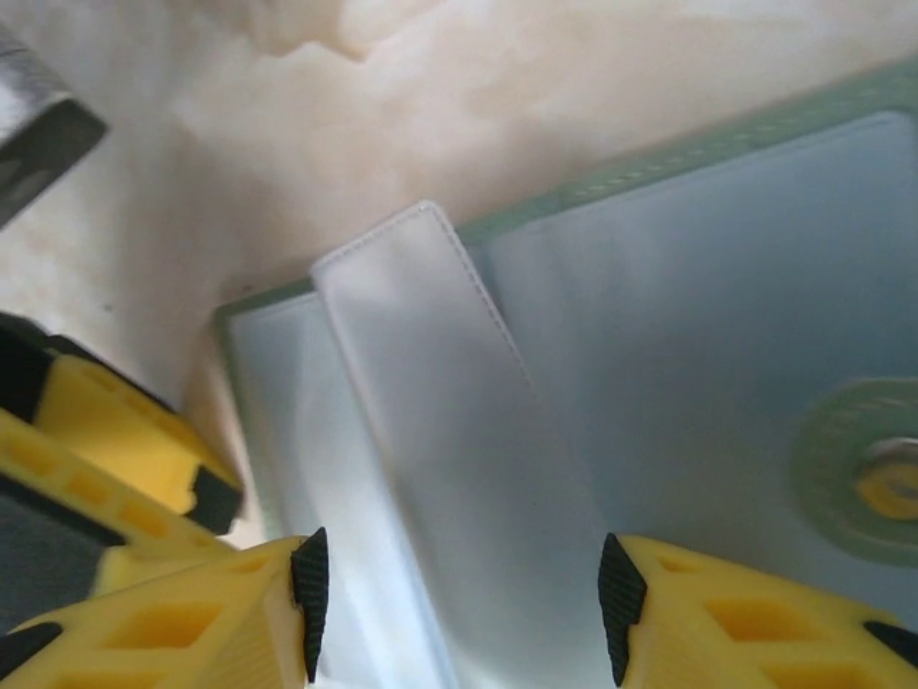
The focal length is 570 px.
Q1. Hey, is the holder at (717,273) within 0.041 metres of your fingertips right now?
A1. no

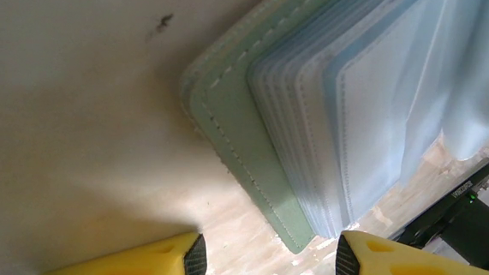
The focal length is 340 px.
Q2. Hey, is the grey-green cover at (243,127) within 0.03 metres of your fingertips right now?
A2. no

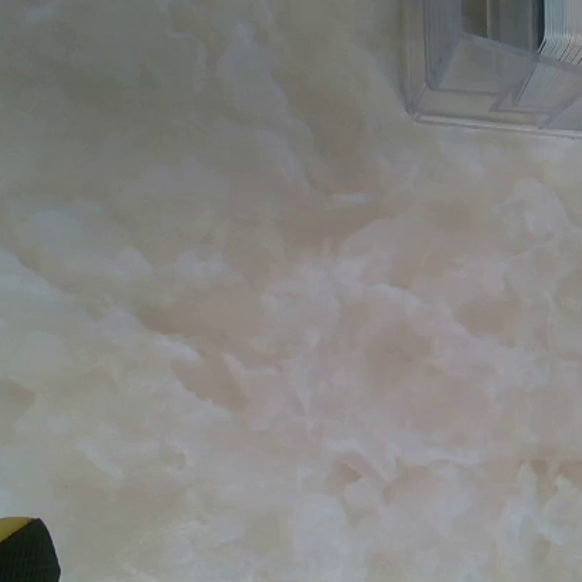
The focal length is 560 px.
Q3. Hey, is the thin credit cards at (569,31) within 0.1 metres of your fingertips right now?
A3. no

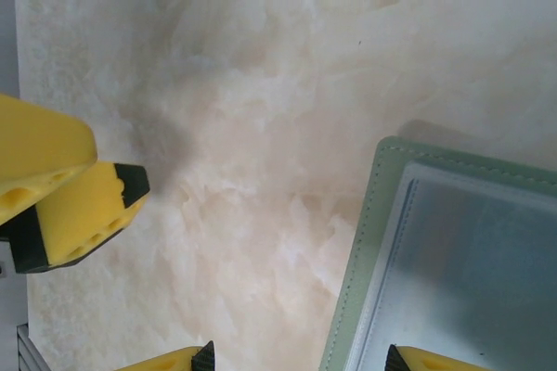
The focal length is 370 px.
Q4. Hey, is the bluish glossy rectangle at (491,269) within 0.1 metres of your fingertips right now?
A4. yes

